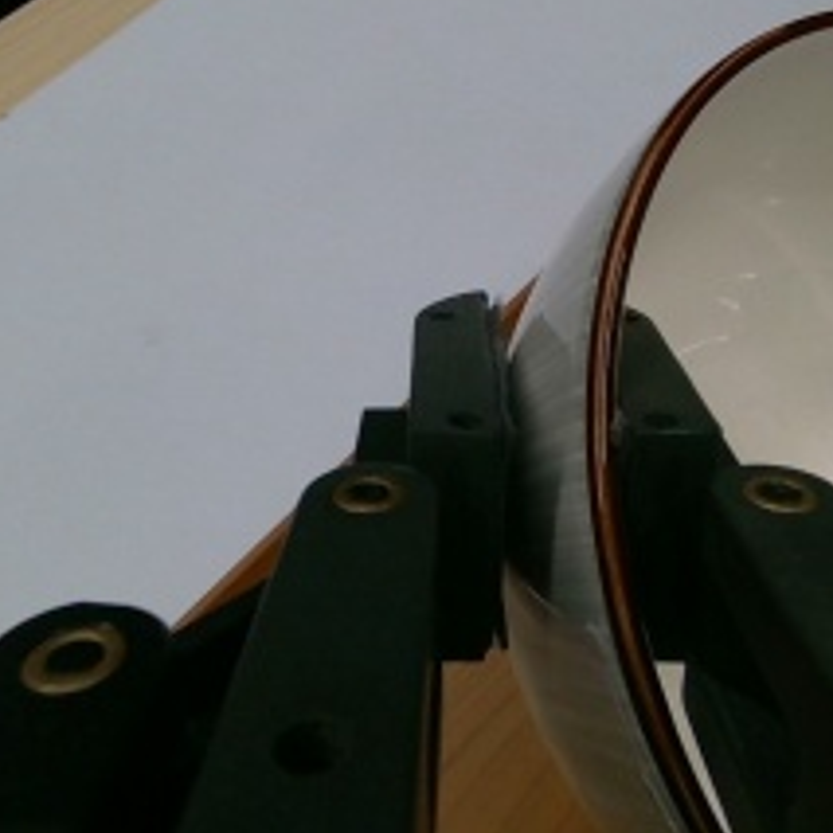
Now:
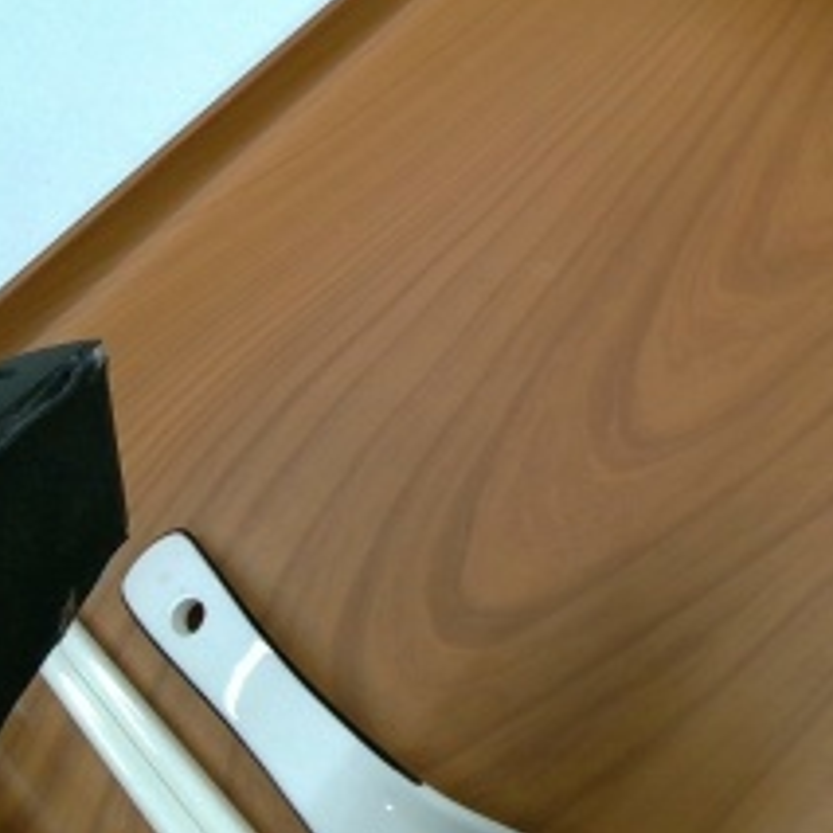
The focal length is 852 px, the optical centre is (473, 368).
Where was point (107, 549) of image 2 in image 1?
on the gripper
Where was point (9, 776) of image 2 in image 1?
out of view
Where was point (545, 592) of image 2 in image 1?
out of view
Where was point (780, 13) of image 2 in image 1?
out of view
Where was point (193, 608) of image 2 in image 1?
out of view
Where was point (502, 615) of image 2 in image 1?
out of view
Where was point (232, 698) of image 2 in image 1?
out of view
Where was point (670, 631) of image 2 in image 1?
out of view
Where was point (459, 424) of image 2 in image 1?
out of view
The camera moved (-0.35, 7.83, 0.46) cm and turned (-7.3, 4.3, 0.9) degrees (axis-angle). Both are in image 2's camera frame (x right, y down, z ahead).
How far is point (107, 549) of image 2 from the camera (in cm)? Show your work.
Same point in image 1: it moves with the camera, so can't triangulate
Depth ≈ 9.0 cm
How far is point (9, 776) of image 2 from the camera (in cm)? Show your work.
Same point in image 1: out of view, so can't triangulate
Depth ≈ 15.2 cm
